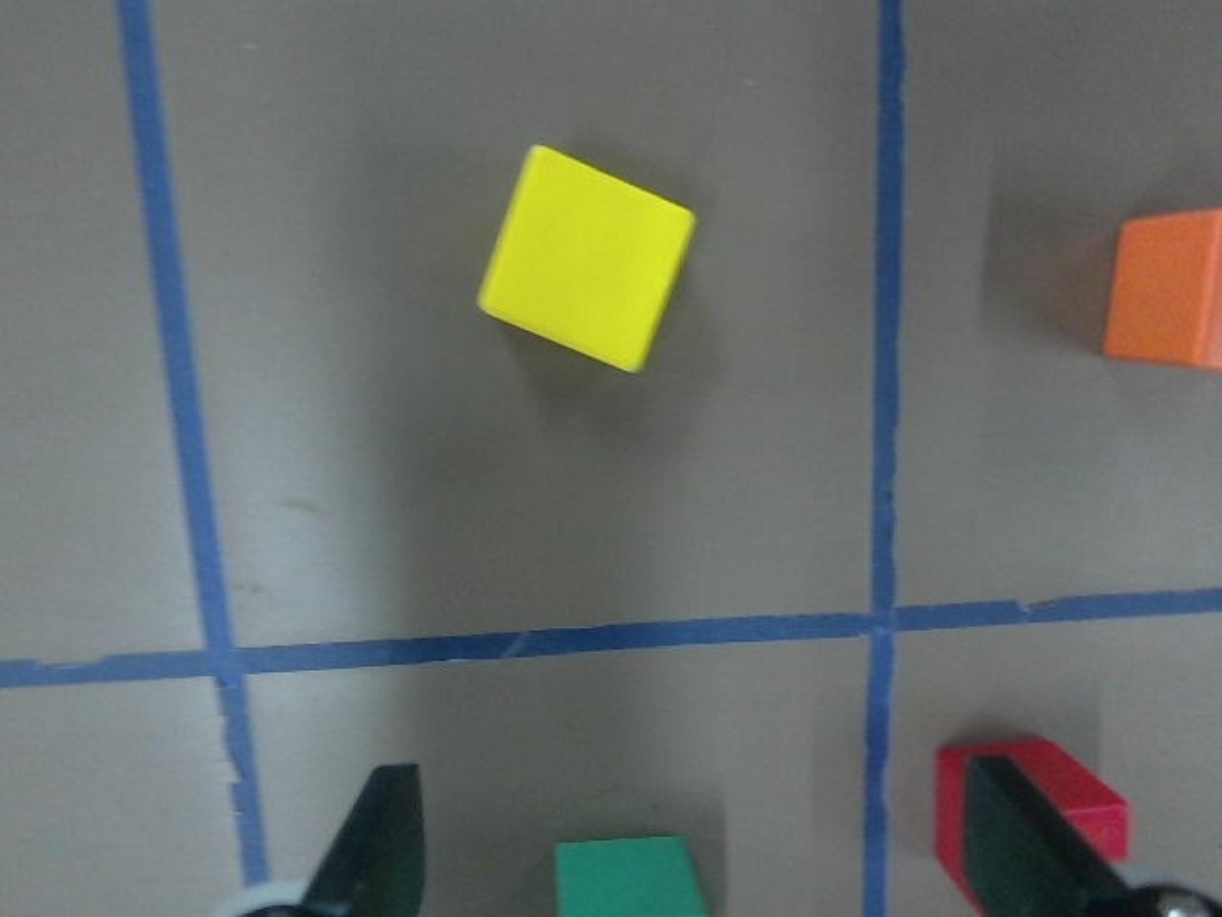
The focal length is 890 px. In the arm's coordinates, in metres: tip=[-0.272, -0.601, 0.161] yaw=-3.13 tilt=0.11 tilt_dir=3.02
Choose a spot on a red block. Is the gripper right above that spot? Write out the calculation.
Red block: at (1093, 807)
Spot straight below the gripper: (605, 565)
Offset right in the picture ≈ 0.163 m
Offset up in the picture ≈ -0.082 m
Picture right, in the arm's axes = (cos(yaw), sin(yaw)) = (cos(-3.13), sin(-3.13)) = (-1.000, -0.012)
Picture up, in the arm's axes = (-sin(yaw), cos(yaw)) = (0.012, -1.000)
Move = offset right × picture right + offset up × picture up = 0.163 × (-1.000, -0.012) + (-0.082) × (0.012, -1.000) = (-0.164, 0.080) m
Target = tip + move = (-0.272, -0.601) + (-0.164, 0.080) = (-0.436, -0.521) m
Length of the move = √((-0.164)² + 0.080²) = 0.182 m
Lined up (within 0.02 m)? 0.182 ≥ 0.02, so no
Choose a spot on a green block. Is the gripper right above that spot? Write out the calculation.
Green block: at (642, 877)
Spot straight below the gripper: (605, 565)
Offset right in the picture ≈ 0.010 m
Offset up in the picture ≈ -0.109 m
Picture right, in the arm's axes = (cos(yaw), sin(yaw)) = (cos(-3.13), sin(-3.13)) = (-1.000, -0.012)
Picture up, in the arm's axes = (-sin(yaw), cos(yaw)) = (0.012, -1.000)
Move = offset right × picture right + offset up × picture up = 0.010 × (-1.000, -0.012) + (-0.109) × (0.012, -1.000) = (-0.011, 0.109) m
Target = tip + move = (-0.272, -0.601) + (-0.011, 0.109) = (-0.283, -0.492) m
Length of the move = √((-0.011)² + 0.109²) = 0.110 m
Lined up (within 0.02 m)? 0.110 ≥ 0.02, so no
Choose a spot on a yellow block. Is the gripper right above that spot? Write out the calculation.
Yellow block: at (587, 256)
Spot straight below the gripper: (605, 565)
Offset right in the picture ≈ -0.008 m
Offset up in the picture ≈ 0.104 m
Picture right, in the arm's axes = (cos(yaw), sin(yaw)) = (cos(-3.13), sin(-3.13)) = (-1.000, -0.012)
Picture up, in the arm's axes = (-sin(yaw), cos(yaw)) = (0.012, -1.000)
Move = offset right × picture right + offset up × picture up = -0.008 × (-1.000, -0.012) + 0.104 × (0.012, -1.000) = (0.009, -0.104) m
Target = tip + move = (-0.272, -0.601) + (0.009, -0.104) = (-0.263, -0.705) m
Length of the move = √(0.009² + (-0.104)²) = 0.104 m
Lined up (within 0.02 m)? 0.104 ≥ 0.02, so no
